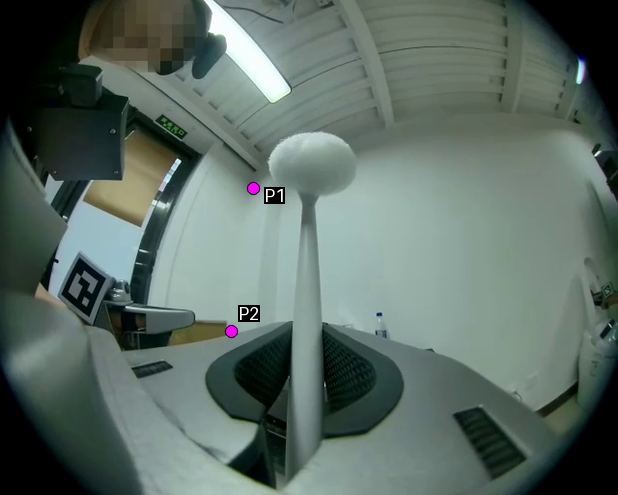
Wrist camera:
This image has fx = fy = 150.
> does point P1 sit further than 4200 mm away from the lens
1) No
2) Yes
1) No
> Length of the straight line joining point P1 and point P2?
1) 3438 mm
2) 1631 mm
2) 1631 mm
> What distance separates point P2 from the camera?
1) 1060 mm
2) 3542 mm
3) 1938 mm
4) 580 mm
1) 1060 mm
